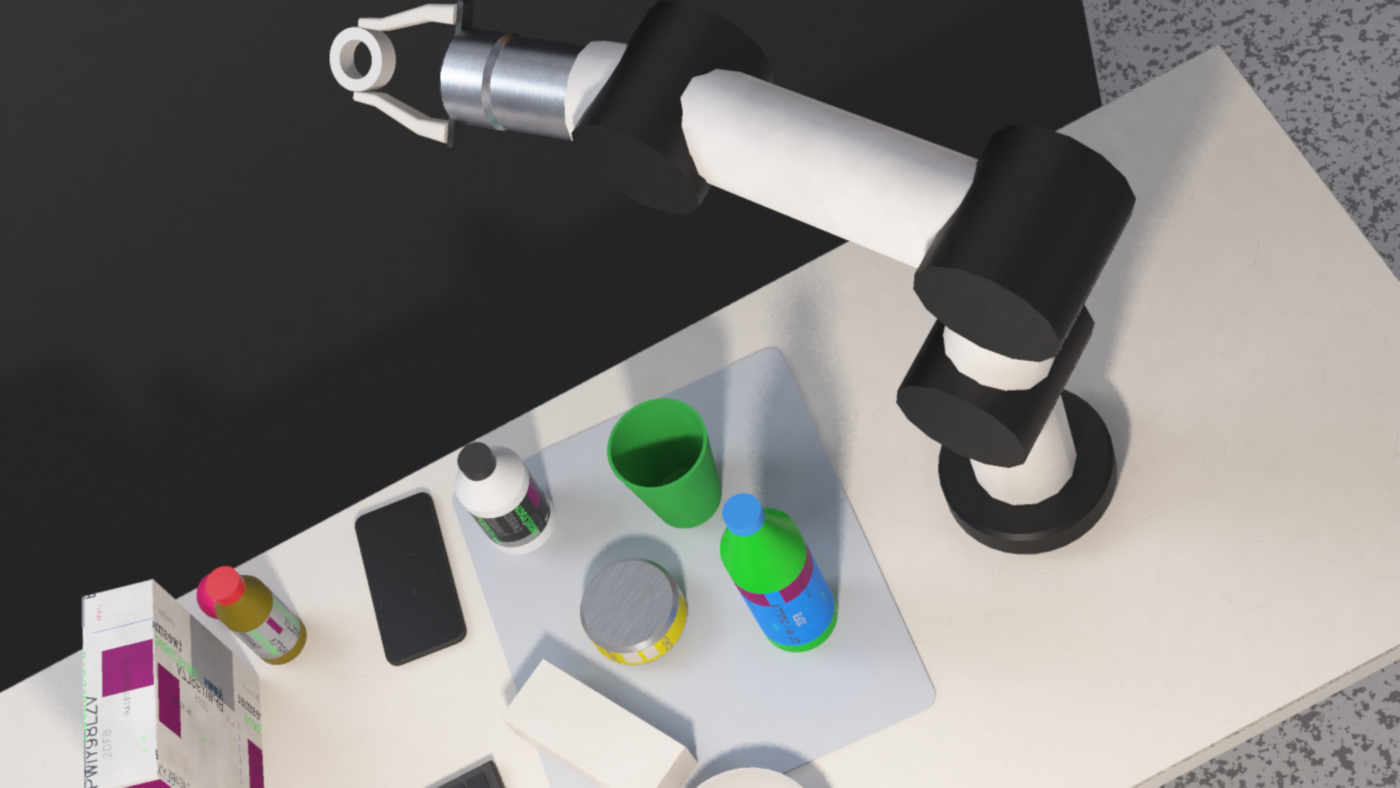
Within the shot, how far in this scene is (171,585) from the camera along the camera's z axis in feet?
9.047

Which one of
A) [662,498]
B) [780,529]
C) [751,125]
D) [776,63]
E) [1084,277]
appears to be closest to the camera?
[1084,277]

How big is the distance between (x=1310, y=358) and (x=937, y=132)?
0.793m

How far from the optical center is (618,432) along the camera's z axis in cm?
199.6

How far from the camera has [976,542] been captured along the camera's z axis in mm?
1976

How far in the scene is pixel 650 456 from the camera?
80.43 inches

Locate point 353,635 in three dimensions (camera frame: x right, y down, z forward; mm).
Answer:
(-299, 209, 2083)

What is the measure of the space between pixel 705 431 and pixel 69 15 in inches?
25.54

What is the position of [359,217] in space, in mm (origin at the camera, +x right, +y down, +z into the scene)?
(-339, -176, 2399)

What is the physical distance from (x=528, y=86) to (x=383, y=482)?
1030 mm

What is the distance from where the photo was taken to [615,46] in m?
1.814

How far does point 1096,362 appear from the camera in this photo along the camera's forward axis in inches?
79.78

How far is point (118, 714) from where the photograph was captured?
1.859 metres

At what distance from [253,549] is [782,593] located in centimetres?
107.0

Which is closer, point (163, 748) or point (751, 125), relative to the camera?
point (751, 125)

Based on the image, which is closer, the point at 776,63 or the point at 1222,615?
the point at 1222,615

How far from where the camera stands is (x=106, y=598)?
1.912 m
